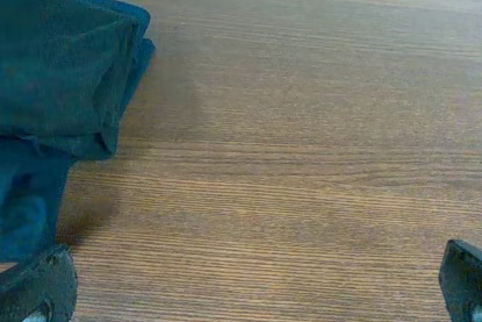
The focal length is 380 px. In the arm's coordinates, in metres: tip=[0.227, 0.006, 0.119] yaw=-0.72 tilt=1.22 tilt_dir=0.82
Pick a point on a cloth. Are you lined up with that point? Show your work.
Cloth: pixel (19, 63)
Spot straight below the gripper: below the image
Error right in the image: about -0.142 m
Error up in the image: about 0.143 m
Image right, in the arm's axes = (cos(yaw), sin(yaw)) = (cos(-0.72), sin(-0.72)) = (0.752, -0.659)
Image up, in the arm's axes = (-sin(yaw), cos(yaw)) = (0.659, 0.752)
Move = error right * image right + error up * image up = -0.142 * (0.752, -0.659) + 0.143 * (0.659, 0.752) = (-0.013, 0.201) m
Target = tip + move = (0.227, 0.006) + (-0.013, 0.201) = (0.214, 0.207) m
Length of the move = sqrt((-0.013)^2 + 0.201^2) = 0.201 m
Lined up (within 0.02 m)? 0.201 >= 0.02, so no
